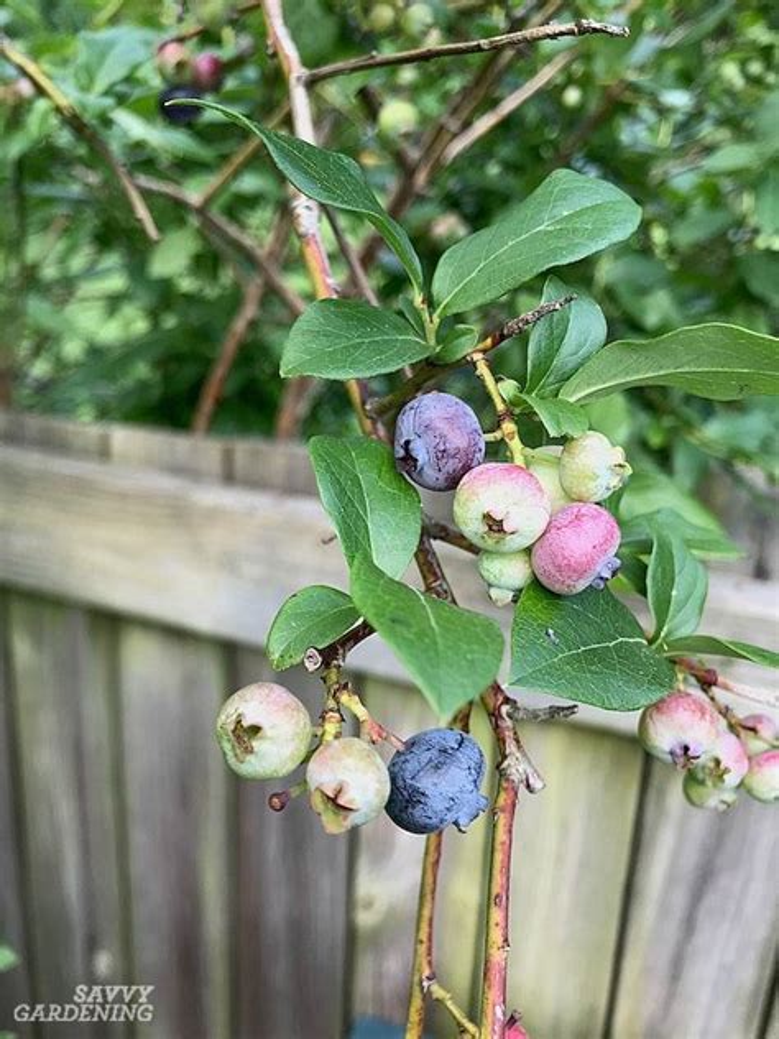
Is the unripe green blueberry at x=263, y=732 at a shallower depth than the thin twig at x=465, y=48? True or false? true
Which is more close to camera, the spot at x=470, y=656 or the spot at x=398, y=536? the spot at x=470, y=656
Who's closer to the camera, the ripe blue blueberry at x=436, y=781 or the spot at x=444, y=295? the ripe blue blueberry at x=436, y=781
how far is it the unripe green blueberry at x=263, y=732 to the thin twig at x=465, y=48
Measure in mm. 104 mm
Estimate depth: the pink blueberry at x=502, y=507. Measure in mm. 188 mm
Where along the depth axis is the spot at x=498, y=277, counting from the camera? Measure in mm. 217 mm
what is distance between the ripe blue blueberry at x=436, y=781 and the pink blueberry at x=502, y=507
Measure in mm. 37 mm
